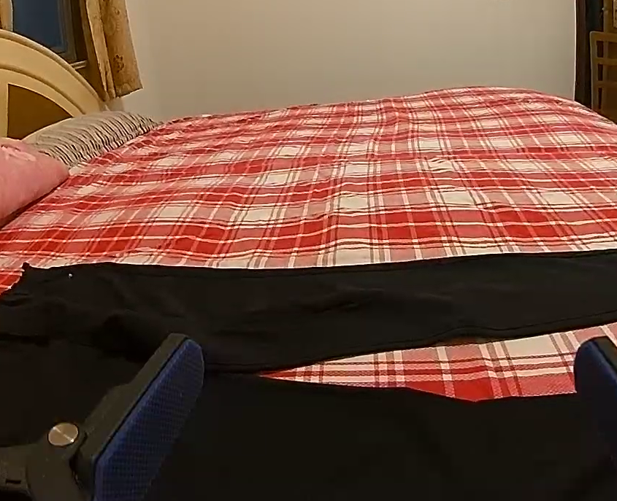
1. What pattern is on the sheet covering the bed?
red and white plaid
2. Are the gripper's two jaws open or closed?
The jaws are open, with a wide gap between them.
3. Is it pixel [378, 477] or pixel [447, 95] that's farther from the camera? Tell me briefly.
Farther: pixel [447, 95]
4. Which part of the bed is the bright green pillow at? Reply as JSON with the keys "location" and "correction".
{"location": "left side, by the headboard", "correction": "The pillow is pink, not bright green."}
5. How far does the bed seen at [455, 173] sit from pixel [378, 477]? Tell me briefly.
Around 60.3 cm, point to point.
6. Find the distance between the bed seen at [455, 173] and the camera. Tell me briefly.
Roughly 75.5 cm.
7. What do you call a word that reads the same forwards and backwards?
a palindrome
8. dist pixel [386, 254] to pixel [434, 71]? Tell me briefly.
196.8 cm or so.
